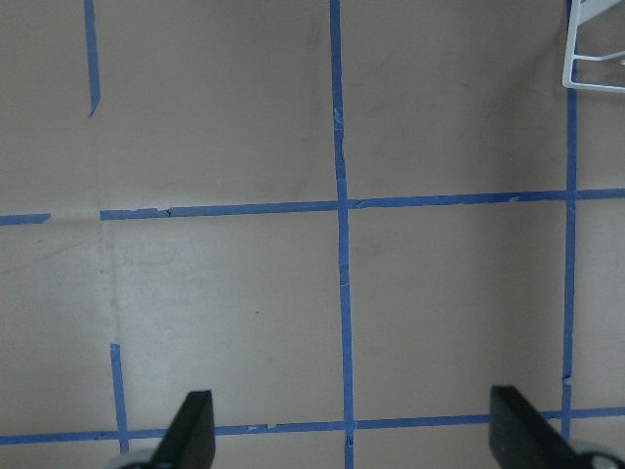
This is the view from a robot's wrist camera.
From the lens, pixel (444, 179) is about 0.469 meters away.
From where the picture was taken, pixel (29, 254) is about 0.472 meters away.
The z-distance from the camera to pixel (223, 177) is 0.466 meters.
distance from pixel (320, 117) to pixel (223, 177) is roughly 0.117 meters
From the viewpoint of this photo, pixel (566, 242) is 0.477 meters away.
Measured from the camera, pixel (247, 264) is 0.476 meters away.
The distance separating pixel (491, 255) and pixel (29, 254) is roughly 0.483 meters.
